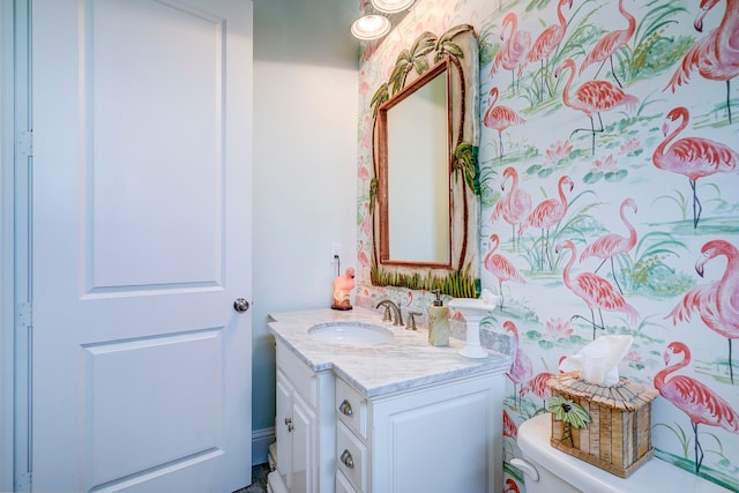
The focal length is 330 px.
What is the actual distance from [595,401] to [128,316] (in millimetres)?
1513

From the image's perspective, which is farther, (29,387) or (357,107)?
(357,107)

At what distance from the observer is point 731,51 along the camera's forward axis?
2.06 feet

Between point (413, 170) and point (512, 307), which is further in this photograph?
point (413, 170)

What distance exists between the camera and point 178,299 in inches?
53.5

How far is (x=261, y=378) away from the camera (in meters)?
1.77

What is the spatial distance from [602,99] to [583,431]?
773 mm

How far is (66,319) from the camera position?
1.17 meters

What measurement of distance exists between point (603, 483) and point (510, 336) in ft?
1.45

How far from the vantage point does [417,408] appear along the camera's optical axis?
90 cm

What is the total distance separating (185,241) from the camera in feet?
4.51

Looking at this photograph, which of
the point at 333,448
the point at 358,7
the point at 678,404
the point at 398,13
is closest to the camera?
the point at 678,404

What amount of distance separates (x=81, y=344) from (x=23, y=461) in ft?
1.35

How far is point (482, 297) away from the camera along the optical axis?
111 cm

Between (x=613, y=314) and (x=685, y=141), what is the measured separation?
15.9 inches

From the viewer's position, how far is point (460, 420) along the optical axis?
97 cm

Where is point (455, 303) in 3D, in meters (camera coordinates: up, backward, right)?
(-0.18, -1.04, 0.27)

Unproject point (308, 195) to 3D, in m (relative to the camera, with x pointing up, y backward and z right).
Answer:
(0.29, -1.86, -0.34)

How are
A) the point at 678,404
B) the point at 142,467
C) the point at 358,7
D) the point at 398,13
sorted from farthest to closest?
1. the point at 358,7
2. the point at 398,13
3. the point at 142,467
4. the point at 678,404

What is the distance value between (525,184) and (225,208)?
3.96 feet

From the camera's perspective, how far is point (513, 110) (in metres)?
1.05

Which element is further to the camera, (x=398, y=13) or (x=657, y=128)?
(x=398, y=13)

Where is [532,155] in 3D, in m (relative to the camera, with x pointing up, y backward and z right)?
(0.27, -0.99, 0.49)
